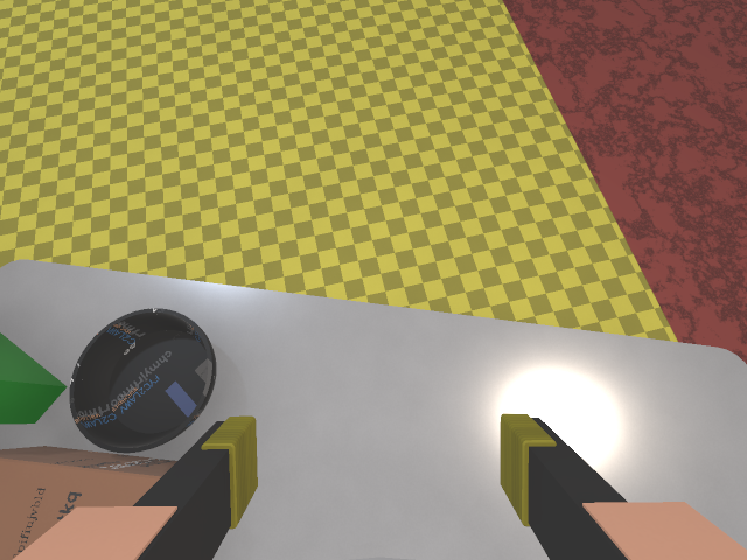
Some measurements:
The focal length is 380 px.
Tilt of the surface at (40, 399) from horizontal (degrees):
90 deg
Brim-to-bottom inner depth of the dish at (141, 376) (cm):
1.6 centimeters
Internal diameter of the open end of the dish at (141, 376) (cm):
6.2 centimeters
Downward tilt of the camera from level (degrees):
70 deg
